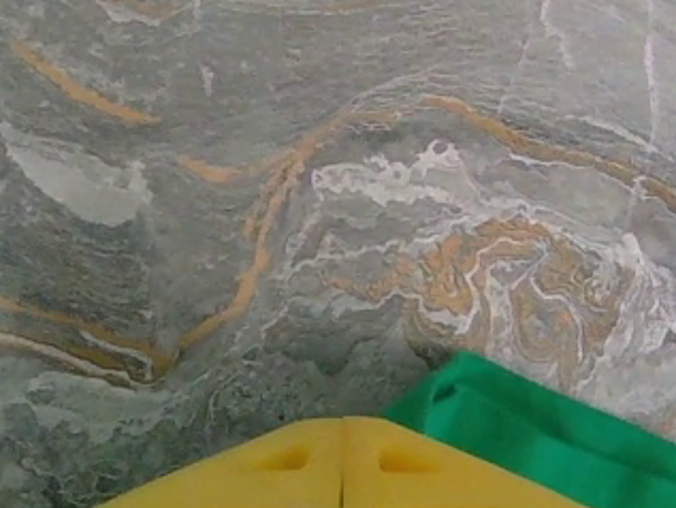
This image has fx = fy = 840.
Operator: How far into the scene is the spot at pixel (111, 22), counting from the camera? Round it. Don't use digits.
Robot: sixteen centimetres
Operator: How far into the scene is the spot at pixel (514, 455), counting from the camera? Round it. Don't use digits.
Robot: eighteen centimetres
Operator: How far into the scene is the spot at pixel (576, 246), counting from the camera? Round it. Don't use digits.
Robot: nineteen centimetres
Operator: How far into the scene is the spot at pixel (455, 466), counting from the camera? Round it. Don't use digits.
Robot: eight centimetres
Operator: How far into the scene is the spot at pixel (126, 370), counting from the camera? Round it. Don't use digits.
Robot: sixteen centimetres
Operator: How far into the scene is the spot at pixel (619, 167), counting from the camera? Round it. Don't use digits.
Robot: nineteen centimetres
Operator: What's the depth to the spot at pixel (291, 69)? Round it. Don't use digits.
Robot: seventeen centimetres
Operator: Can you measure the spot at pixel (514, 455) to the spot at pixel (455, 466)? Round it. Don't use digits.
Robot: eleven centimetres
